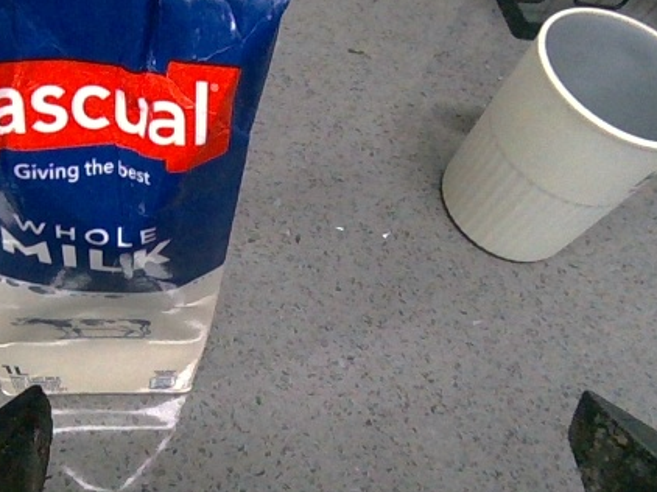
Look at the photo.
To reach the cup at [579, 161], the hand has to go right.
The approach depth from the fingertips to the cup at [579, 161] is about 17.6 cm.
